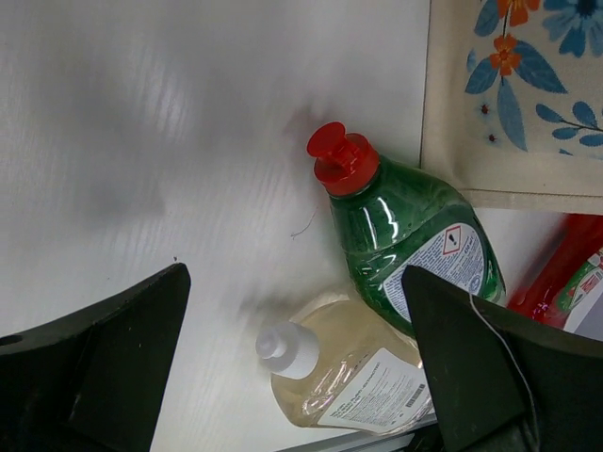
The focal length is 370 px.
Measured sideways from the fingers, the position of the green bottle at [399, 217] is fifty-one millimetres right.
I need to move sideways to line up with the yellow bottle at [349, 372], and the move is thirty millimetres right.
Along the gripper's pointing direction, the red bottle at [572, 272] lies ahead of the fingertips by one hundred twenty-two millimetres.
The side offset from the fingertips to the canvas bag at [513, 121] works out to one hundred six millimetres right.
